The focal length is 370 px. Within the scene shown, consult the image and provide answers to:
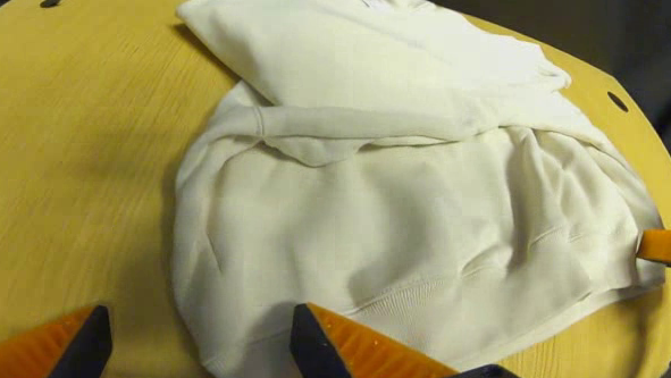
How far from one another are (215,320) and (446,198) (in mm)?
147

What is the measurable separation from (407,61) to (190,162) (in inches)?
7.80

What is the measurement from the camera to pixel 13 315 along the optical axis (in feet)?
0.363

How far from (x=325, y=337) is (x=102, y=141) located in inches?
7.16

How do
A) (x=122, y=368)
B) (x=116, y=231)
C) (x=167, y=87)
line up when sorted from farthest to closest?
(x=167, y=87) > (x=116, y=231) > (x=122, y=368)

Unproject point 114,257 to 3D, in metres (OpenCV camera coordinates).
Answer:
(-0.103, 0.040, 0.148)

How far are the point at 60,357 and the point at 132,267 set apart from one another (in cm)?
7.5

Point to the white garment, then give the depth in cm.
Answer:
(389, 221), 19.5 cm

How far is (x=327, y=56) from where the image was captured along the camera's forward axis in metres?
0.244

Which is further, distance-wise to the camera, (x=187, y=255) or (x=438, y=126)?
(x=438, y=126)

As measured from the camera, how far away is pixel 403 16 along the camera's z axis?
39.2cm

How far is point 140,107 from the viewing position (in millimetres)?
213

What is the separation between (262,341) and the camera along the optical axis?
0.458 ft

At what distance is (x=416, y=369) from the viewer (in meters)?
0.103

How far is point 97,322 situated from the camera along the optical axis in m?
0.106

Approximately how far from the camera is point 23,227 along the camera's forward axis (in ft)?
0.453

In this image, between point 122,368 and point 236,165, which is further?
point 236,165

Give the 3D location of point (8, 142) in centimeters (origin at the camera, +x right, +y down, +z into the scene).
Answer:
(-21.1, -3.2, 16.5)
